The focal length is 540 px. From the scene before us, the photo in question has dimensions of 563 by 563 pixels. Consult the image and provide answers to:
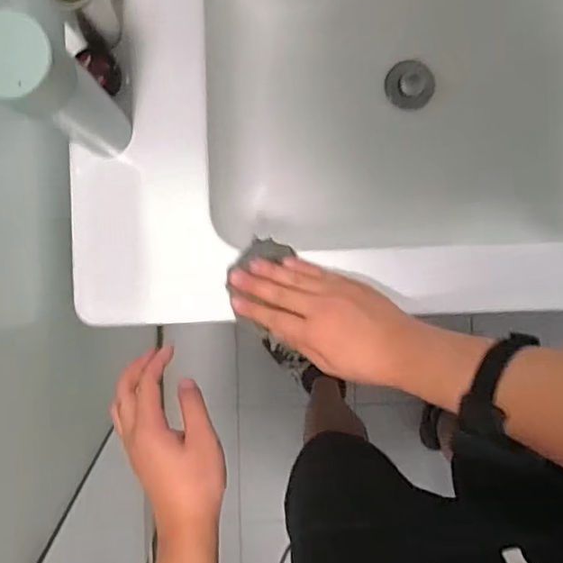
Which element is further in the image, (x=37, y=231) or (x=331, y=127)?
(x=331, y=127)

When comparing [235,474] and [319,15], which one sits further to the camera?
[235,474]

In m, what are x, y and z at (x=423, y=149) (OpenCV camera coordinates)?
(0.189, -0.179, 0.737)

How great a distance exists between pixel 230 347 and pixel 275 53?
863 millimetres

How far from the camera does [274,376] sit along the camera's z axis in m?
1.381

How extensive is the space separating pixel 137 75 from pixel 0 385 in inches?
13.36

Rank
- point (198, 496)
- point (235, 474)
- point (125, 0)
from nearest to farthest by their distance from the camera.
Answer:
point (198, 496) < point (125, 0) < point (235, 474)

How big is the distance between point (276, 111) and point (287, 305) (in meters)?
0.285

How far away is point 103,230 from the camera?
550 mm

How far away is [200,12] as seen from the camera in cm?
53.3

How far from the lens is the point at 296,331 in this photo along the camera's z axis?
52.9 cm

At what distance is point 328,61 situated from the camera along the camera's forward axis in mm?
667

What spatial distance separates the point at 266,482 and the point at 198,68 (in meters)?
1.126

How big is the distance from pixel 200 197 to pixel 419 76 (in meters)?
0.335

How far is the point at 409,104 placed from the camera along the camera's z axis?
709mm

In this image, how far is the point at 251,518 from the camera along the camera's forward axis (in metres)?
1.395

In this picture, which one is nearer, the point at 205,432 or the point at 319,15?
the point at 205,432

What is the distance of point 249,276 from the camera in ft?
1.790

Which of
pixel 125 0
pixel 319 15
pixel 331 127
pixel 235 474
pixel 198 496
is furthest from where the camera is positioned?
pixel 235 474

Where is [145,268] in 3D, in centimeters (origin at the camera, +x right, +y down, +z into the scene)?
(-14.5, -1.3, 55.7)

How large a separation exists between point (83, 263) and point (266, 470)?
3.282 ft

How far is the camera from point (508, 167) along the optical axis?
0.715m

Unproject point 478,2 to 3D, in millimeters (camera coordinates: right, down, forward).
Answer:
(228, -326, 631)
